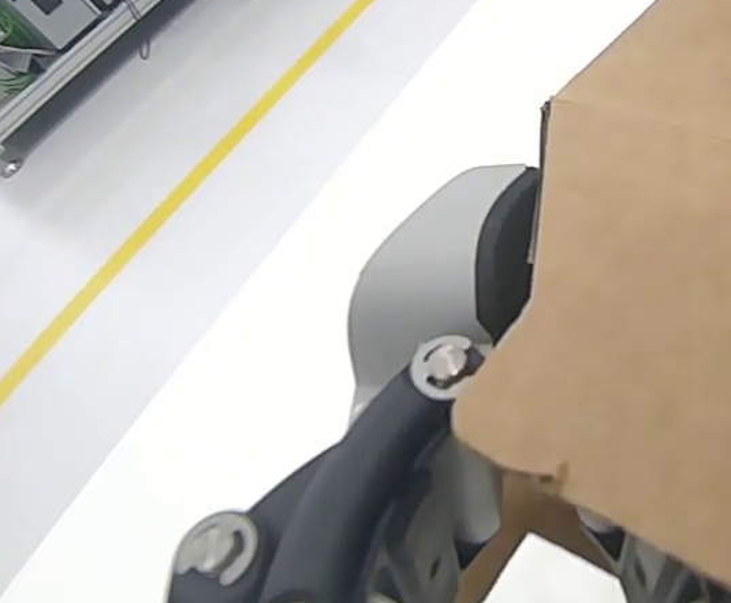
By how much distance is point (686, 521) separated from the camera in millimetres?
64

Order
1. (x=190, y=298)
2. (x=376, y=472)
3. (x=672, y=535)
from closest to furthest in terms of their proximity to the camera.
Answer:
(x=672, y=535) < (x=376, y=472) < (x=190, y=298)

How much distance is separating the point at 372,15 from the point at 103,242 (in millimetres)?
1068

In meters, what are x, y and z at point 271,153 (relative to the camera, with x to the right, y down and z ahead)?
(-0.263, -0.414, 1.914)

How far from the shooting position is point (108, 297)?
1929 millimetres

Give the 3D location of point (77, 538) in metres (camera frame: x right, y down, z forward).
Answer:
(-0.177, 0.147, 0.473)

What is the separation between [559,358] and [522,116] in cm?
41.6

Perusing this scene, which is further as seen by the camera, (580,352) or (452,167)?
(452,167)

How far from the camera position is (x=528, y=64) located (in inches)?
19.29

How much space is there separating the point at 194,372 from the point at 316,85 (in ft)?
5.485

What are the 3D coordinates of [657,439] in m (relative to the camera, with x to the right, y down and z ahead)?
(0.032, 0.016, 0.069)

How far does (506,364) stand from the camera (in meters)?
0.080

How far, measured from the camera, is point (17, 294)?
2.207 m

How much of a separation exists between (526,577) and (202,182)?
73.50 inches

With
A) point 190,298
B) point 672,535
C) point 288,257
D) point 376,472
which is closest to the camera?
point 672,535

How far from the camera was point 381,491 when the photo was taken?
0.083m

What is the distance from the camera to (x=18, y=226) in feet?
8.137

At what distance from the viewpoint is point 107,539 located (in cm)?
45.7

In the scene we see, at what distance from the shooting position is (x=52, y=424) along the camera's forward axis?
1.742 meters

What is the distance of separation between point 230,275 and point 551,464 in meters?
1.662

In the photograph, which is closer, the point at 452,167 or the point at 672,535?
the point at 672,535

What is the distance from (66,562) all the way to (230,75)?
6.980ft
